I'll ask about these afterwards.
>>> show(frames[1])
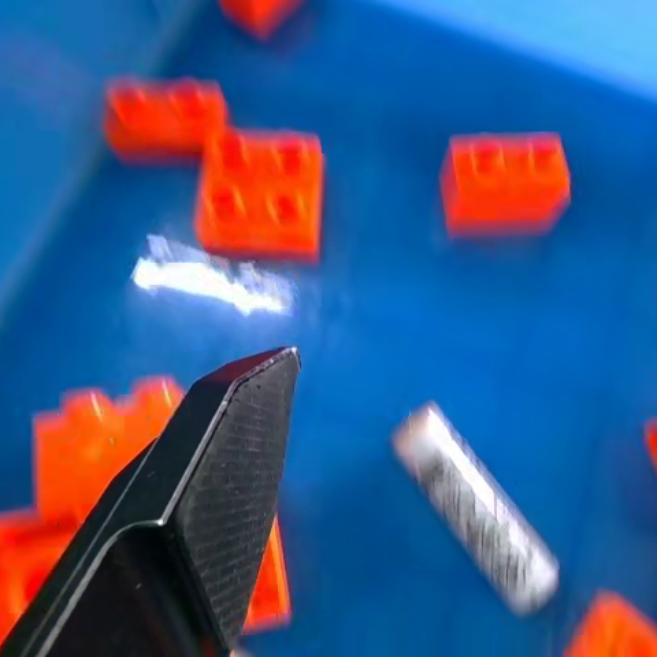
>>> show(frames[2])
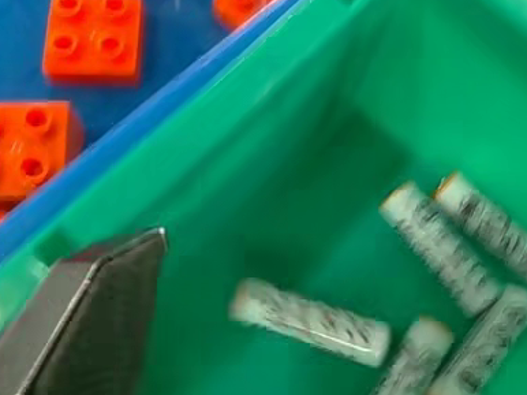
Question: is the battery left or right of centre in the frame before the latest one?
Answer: right

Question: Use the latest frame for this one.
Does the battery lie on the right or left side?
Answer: right

